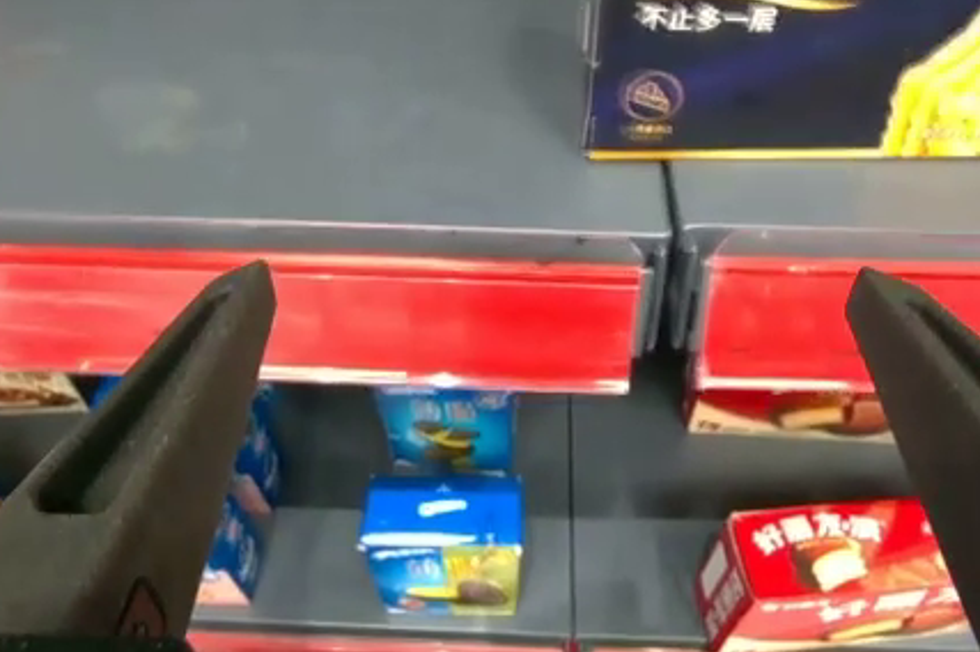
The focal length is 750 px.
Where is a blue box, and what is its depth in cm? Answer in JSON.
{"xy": [448, 425], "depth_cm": 55.6}
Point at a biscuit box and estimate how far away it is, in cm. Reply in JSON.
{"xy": [820, 26], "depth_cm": 19.6}
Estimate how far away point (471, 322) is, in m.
0.217
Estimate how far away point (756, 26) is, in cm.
19.7
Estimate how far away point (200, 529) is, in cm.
9.3
